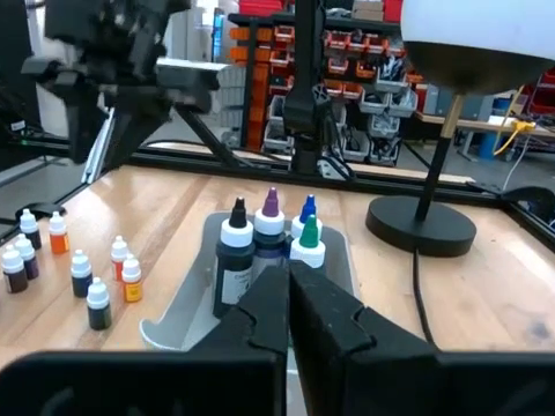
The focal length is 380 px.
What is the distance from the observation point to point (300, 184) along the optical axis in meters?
0.71

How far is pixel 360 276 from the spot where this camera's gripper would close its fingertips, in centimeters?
36.2

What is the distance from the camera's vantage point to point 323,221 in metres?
0.58

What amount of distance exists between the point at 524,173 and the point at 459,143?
2.108 ft

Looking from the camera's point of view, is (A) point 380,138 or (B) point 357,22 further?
(A) point 380,138

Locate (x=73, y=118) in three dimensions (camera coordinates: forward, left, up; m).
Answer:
(0.338, 0.191, 0.084)

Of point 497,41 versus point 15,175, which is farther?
point 15,175

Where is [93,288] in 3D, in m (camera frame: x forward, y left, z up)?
(0.310, 0.158, -0.069)

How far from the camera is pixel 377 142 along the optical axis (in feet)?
7.48

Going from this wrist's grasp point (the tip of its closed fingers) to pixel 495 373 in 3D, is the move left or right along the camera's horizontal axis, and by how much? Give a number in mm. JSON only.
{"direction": "right", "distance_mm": 18}

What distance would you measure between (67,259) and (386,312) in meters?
0.35

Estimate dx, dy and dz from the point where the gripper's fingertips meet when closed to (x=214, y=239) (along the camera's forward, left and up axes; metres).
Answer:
(0.263, 0.066, -0.013)

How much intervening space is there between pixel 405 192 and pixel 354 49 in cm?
156.7

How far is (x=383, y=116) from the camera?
2.16 metres

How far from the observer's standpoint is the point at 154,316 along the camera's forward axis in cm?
34.6

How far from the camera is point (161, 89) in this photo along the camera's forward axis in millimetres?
319

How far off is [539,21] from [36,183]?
2912 millimetres

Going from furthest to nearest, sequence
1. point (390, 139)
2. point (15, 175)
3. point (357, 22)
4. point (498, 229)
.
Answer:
1. point (15, 175)
2. point (390, 139)
3. point (357, 22)
4. point (498, 229)

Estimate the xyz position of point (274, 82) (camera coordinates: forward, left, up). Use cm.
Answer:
(235.5, 2.2, 78.2)

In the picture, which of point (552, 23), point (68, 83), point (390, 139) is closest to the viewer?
point (68, 83)

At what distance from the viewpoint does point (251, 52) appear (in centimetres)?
235.5

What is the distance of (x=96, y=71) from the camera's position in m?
0.33

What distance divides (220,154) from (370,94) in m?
1.67

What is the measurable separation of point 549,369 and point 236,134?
2690 millimetres

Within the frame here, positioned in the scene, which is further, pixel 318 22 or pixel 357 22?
pixel 357 22

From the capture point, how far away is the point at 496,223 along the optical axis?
645mm

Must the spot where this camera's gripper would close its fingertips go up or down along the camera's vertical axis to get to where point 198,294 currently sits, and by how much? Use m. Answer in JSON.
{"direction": "down", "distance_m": 0.063}
